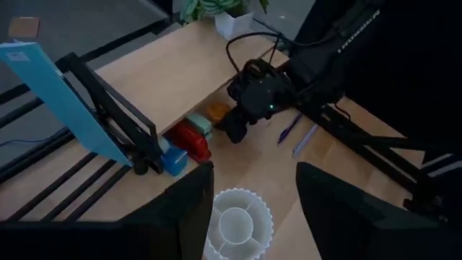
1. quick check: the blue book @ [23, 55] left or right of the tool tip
left
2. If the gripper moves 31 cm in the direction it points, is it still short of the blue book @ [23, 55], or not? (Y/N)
N.
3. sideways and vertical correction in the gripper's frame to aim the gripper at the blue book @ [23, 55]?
Left: 27.8 cm / up: 4.7 cm.
